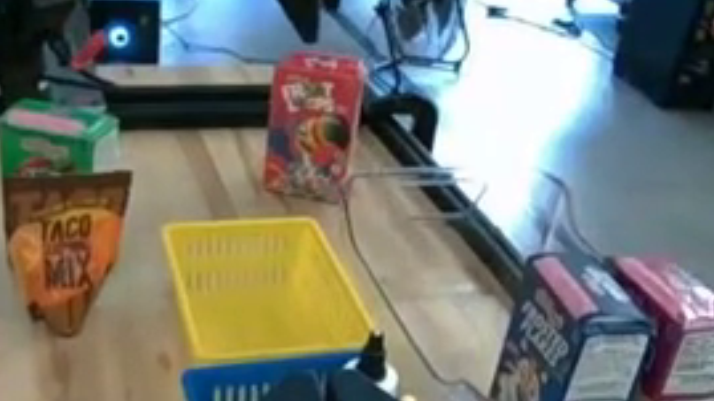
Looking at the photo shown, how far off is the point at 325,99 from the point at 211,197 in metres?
0.13

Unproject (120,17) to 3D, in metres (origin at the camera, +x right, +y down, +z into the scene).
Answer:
(-0.580, -0.445, 2.103)

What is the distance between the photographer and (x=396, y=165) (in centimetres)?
87.2

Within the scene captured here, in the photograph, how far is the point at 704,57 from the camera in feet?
11.01

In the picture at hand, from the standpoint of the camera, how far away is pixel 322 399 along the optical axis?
3.73 inches

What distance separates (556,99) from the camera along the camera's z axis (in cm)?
348.7

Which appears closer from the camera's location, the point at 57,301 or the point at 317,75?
the point at 57,301

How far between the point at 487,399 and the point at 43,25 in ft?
1.69

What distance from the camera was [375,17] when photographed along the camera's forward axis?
3.55 metres

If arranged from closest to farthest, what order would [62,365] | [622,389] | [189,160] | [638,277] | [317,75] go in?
[622,389] → [638,277] → [62,365] → [317,75] → [189,160]

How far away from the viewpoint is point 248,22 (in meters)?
3.59

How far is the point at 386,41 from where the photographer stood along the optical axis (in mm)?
3466

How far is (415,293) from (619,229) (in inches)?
81.28

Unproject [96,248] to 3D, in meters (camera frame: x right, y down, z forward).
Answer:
(-0.170, 0.031, 0.549)

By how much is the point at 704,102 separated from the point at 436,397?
3.17 metres

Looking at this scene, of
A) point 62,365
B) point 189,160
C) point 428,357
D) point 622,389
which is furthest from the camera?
point 189,160

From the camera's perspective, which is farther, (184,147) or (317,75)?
(184,147)

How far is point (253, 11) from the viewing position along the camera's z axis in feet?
12.29

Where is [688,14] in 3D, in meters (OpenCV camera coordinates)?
(1.158, -0.648, 3.276)

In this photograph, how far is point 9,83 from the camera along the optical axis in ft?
2.60

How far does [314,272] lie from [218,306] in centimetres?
7.2

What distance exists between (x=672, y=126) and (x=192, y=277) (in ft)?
10.19

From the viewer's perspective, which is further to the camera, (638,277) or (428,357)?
(428,357)
